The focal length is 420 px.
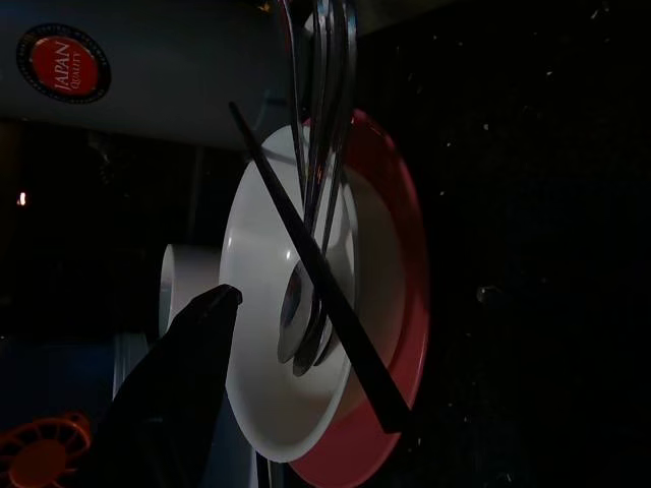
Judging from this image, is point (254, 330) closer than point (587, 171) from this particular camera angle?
No

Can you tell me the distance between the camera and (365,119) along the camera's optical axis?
0.638 ft

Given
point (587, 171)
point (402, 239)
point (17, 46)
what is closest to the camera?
point (587, 171)

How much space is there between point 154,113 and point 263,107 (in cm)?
7.9

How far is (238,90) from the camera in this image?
30.2 cm

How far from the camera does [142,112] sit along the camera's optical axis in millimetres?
293

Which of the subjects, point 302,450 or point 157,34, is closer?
point 302,450

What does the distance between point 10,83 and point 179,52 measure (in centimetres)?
10.5

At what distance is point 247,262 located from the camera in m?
0.27

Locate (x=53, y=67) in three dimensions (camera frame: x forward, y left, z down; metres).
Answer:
(0.257, 0.172, -0.108)

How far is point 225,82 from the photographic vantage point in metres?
0.30

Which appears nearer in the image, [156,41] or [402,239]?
[402,239]

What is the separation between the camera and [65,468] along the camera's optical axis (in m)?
0.25

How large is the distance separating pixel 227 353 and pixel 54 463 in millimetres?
238

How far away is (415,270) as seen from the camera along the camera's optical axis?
0.547 feet

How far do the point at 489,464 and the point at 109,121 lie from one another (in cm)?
30.6

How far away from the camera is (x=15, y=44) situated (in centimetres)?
24.5

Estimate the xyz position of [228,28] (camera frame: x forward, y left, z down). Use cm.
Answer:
(28.8, 7.1, -14.8)

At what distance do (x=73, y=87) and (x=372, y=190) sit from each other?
21.8 cm

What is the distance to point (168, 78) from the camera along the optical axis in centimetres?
28.3

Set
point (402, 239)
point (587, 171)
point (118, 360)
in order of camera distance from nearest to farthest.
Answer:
point (587, 171), point (402, 239), point (118, 360)

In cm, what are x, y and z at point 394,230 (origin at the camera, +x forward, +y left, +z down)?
(17.6, -2.7, -0.4)

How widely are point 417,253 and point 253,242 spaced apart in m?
0.14
